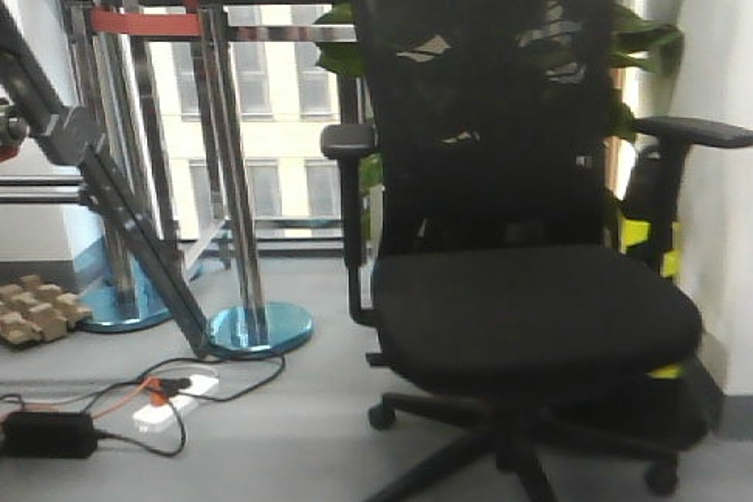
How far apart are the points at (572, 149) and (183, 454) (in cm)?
104.1
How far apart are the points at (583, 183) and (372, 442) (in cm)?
71.4
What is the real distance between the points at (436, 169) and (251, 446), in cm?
73.0
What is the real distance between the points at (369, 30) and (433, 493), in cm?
89.4
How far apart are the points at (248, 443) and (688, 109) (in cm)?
126.1
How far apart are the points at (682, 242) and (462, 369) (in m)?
0.904
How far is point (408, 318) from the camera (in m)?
1.164
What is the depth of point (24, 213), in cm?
235.6
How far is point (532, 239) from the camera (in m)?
1.561
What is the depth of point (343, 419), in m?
1.761
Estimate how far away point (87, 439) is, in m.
1.639
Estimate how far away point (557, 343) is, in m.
1.130
